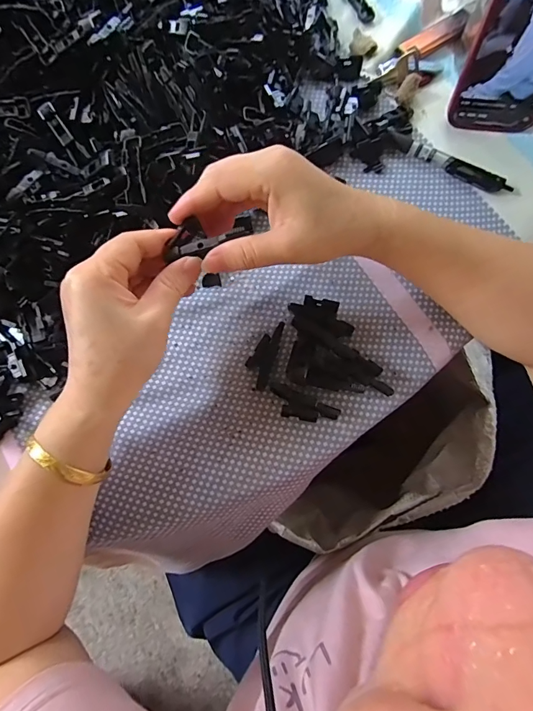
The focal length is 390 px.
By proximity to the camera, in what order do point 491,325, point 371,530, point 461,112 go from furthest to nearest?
point 371,530
point 461,112
point 491,325

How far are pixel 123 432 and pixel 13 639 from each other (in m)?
0.142

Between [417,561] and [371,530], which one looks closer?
[417,561]

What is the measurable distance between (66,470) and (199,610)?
36.2 centimetres

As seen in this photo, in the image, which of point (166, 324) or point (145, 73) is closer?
point (166, 324)

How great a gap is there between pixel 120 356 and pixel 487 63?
1.184 ft

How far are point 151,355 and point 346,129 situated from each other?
0.869ft

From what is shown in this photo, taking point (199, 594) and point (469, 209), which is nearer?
point (469, 209)

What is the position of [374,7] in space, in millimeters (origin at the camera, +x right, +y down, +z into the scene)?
(109, -350, 396)

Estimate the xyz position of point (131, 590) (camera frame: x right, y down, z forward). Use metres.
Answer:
(-0.355, 0.617, 1.036)

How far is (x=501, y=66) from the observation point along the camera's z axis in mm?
314

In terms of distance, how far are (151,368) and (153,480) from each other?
108mm

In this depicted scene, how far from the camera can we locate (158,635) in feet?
3.324

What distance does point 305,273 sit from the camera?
12.97 inches

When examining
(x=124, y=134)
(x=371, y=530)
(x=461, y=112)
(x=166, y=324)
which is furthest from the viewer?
(x=371, y=530)

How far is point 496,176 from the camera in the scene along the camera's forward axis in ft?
1.102

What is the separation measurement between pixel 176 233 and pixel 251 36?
235 mm

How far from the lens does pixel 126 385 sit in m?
0.230

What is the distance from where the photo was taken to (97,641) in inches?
39.45

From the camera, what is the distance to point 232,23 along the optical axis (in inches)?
13.80

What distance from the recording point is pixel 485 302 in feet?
0.892

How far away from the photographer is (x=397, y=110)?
35.4 cm

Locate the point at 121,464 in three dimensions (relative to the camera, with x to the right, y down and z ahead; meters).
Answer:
(-0.111, 0.083, 0.301)
